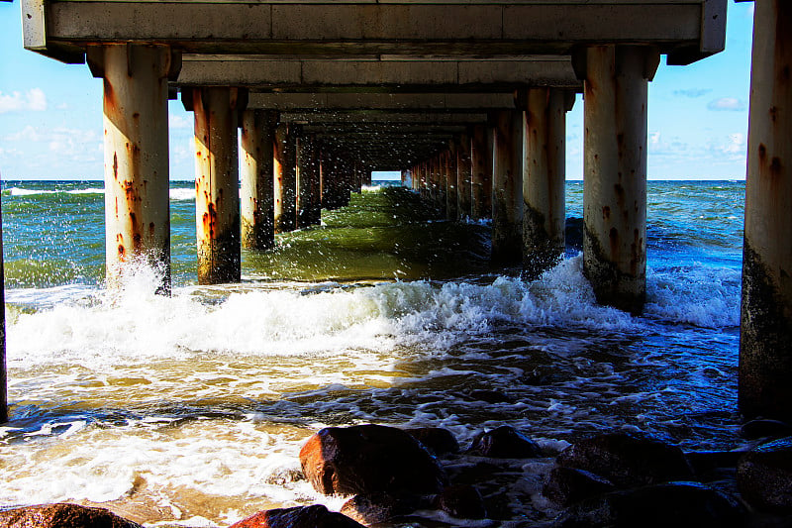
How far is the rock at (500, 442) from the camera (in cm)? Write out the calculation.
Edges: (468, 449), (541, 451)
True size ≈ 37.8 cm
Size in pixels = √((541 - 468)² + (451 - 449)²) = 73 px
Focal length ≈ 760 px
Depth = focal length · true size / size in pixels = 760 · 37.8 / 73 = 393.5 cm
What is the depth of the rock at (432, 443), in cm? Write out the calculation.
Edges: (405, 430), (459, 449)
True size ≈ 30.0 cm
Size in pixels = √((459 - 405)² + (449 - 430)²) = 57 px
Depth = focal length · true size / size in pixels = 760 · 30.0 / 57 = 400.0 cm
